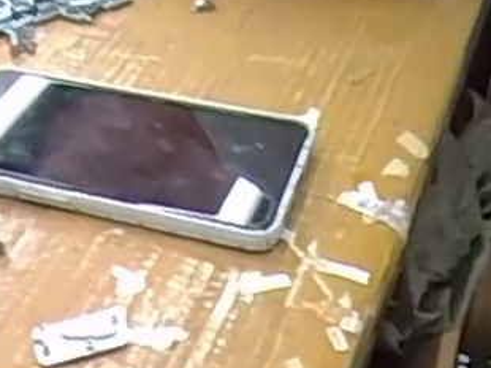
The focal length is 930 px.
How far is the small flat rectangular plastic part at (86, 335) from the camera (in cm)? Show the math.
Edges: (32, 349), (127, 324)
Actual size ≈ 3.7 cm
Size in the image = √((127 - 32)² + (349 - 324)²) = 98 px
Distance = focal length · actual size / size in the image = 930 · 3.7 / 98 = 35.1 cm
